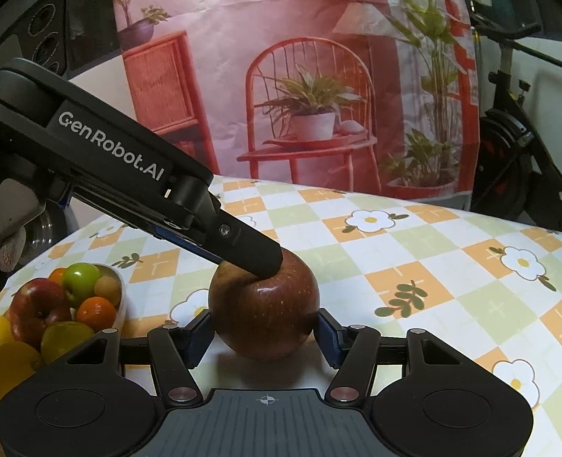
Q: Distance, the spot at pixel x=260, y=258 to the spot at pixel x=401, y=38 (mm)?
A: About 967 mm
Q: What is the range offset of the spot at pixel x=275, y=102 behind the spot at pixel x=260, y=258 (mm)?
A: About 644 mm
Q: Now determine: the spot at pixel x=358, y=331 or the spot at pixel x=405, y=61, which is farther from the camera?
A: The spot at pixel x=405, y=61
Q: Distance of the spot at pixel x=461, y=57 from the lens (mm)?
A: About 722 mm
